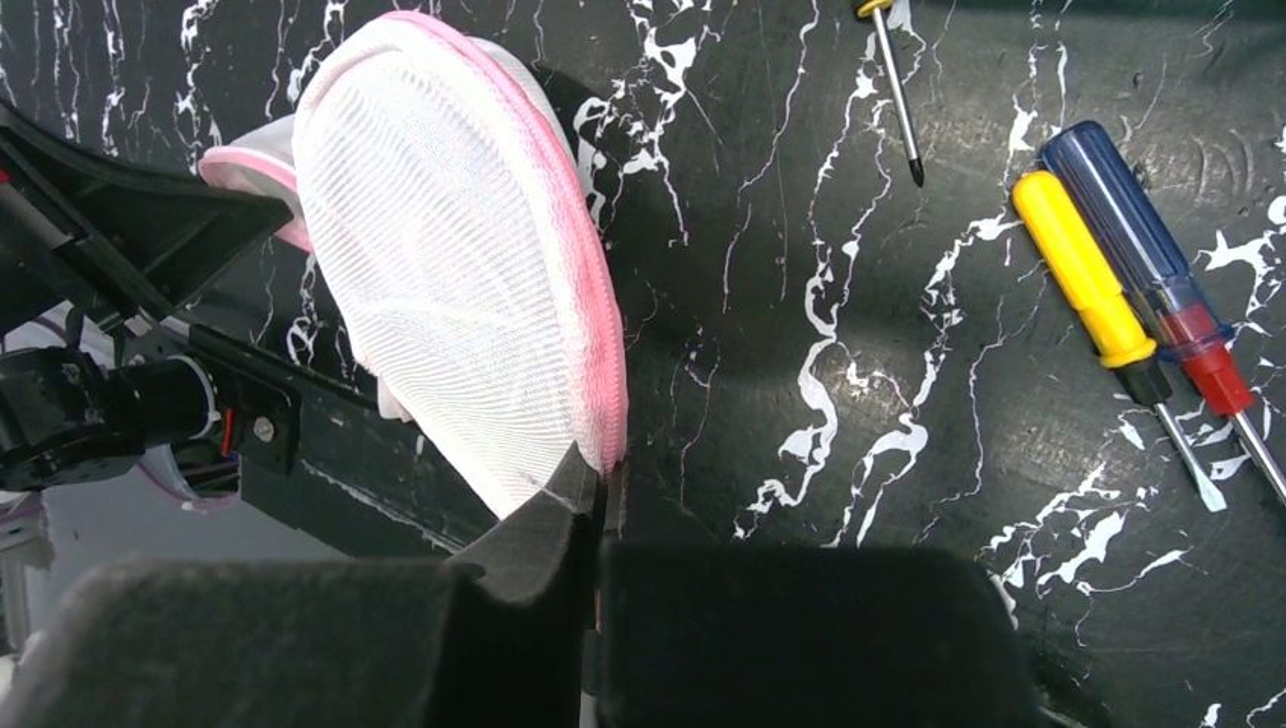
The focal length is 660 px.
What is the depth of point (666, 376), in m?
0.348
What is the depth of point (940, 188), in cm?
27.8
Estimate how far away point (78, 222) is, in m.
0.279
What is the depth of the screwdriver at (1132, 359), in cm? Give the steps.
Actual span: about 14.9 cm
Edges: (1024, 177), (1222, 510)
Apparent span = sqrt((1222 - 1024)^2 + (510 - 177)^2) = 387 px
Depth = focal length * actual span / apparent span = 660 * 14.9 / 387 = 25.4 cm
